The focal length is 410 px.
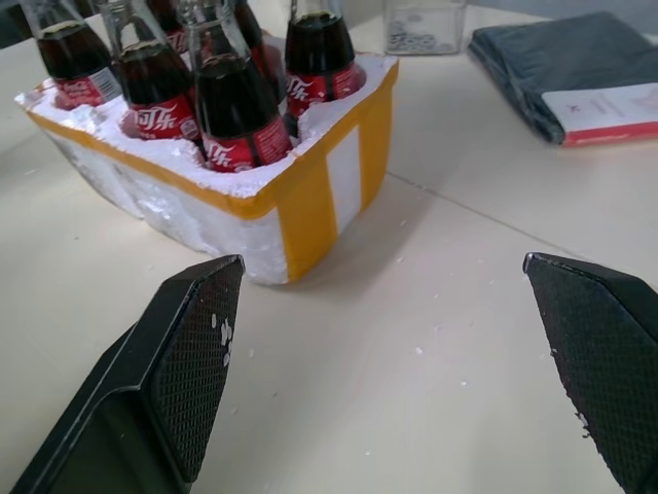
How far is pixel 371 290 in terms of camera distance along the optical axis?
0.957ft

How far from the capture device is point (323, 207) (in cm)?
27.0

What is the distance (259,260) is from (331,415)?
103mm

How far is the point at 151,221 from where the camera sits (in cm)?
33.2

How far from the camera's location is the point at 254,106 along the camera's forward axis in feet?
0.727

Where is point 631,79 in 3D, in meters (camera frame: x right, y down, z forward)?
(0.320, -0.173, 0.416)

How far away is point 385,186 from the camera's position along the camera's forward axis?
1.179ft

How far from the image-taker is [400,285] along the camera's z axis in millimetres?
292

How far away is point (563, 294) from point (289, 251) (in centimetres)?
18.9

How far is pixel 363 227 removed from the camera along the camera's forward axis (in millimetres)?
331

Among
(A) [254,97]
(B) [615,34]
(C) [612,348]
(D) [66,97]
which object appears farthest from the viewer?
(B) [615,34]

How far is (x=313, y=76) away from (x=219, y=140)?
8.3 cm

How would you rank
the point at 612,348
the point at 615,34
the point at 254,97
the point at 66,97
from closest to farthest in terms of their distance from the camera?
the point at 612,348, the point at 254,97, the point at 66,97, the point at 615,34

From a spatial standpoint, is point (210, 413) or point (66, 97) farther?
point (66, 97)

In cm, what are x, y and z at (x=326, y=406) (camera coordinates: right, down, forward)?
(0.2, 9.4, 24.0)

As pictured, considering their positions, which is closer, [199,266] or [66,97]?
[199,266]

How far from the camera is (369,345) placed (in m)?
0.264

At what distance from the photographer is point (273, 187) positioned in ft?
0.715

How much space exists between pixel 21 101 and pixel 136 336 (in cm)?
35.6

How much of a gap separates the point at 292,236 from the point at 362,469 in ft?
0.452

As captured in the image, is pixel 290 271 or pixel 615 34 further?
pixel 615 34

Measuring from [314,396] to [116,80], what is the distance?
27.9 cm

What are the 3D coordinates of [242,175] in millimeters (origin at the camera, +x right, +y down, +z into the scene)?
(-44, -39, 221)
